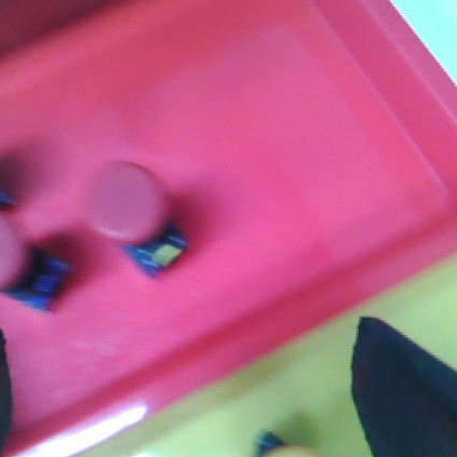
### I need to know whether the red plastic tray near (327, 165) is less than 49cm from the hand's fingertips.
Yes.

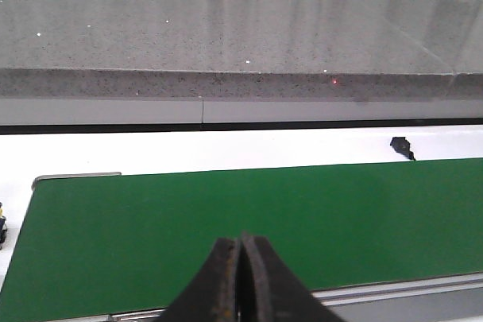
### I need to know whether the green conveyor belt is less than 30cm from the hand's fingertips.
Yes.

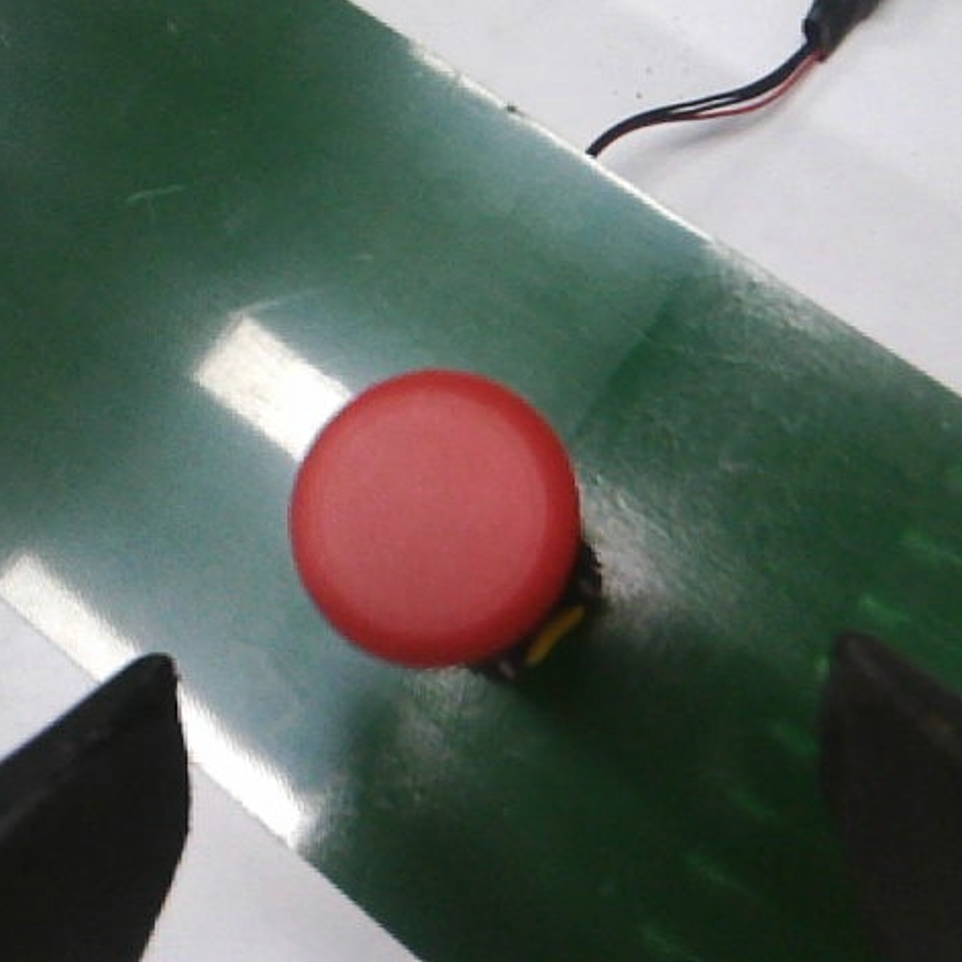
### I need to know whether the red button is less than 1cm from the hand's fingertips.
No.

